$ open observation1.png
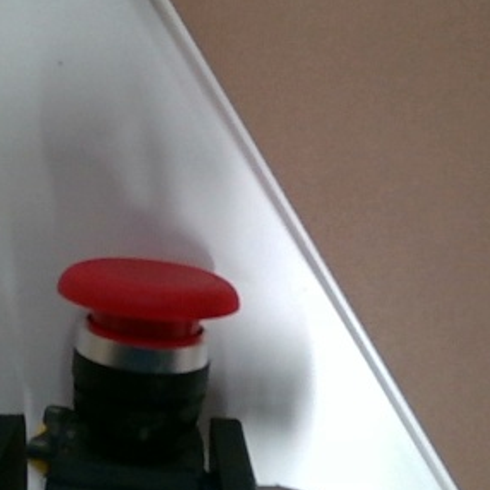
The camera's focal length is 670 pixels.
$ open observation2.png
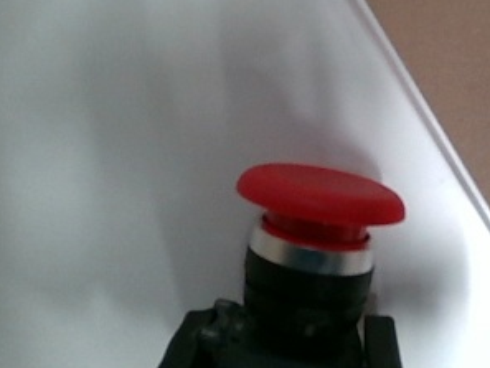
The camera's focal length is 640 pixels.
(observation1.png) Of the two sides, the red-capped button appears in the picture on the left.
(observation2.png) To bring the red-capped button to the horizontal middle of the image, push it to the left.
